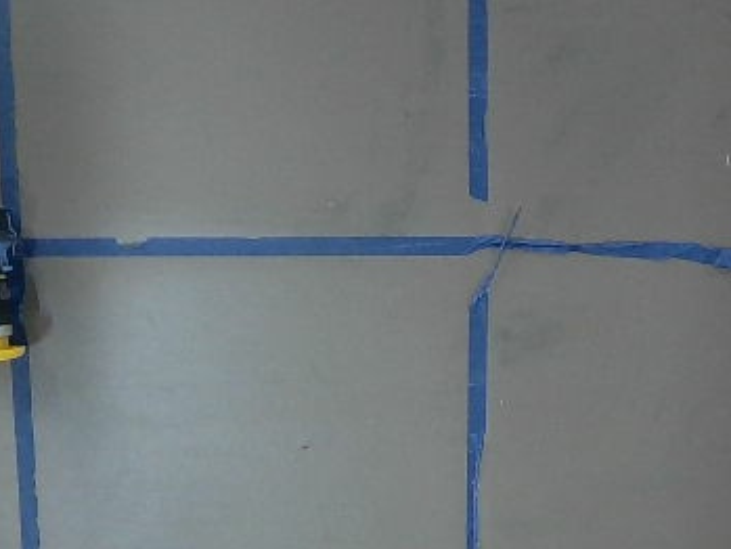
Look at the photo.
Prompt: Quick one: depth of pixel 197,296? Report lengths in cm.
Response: 52.2 centimetres

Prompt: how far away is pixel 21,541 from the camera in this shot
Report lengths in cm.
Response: 54.2 centimetres

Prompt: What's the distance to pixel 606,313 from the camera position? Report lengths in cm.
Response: 50.6 centimetres

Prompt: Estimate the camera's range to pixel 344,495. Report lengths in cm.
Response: 52.5 centimetres

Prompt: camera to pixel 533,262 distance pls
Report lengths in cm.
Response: 50.7 centimetres

